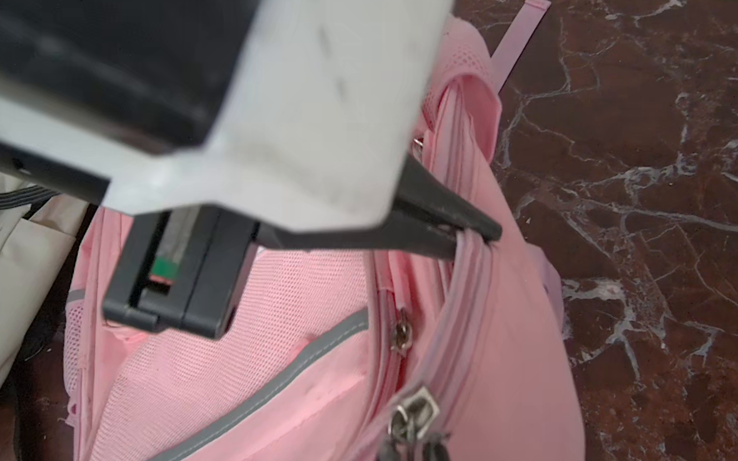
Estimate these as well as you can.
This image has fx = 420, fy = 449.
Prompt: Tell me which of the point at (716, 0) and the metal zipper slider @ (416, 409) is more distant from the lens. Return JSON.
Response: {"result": "point at (716, 0)"}

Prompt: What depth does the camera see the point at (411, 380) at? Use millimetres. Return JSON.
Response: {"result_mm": 105}

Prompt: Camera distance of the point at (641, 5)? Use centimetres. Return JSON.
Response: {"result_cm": 43.4}

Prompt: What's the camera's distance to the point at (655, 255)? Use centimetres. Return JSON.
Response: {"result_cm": 34.6}

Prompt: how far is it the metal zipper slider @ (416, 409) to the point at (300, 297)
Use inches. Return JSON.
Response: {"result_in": 4.6}

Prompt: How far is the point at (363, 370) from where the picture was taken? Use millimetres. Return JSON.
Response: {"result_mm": 166}

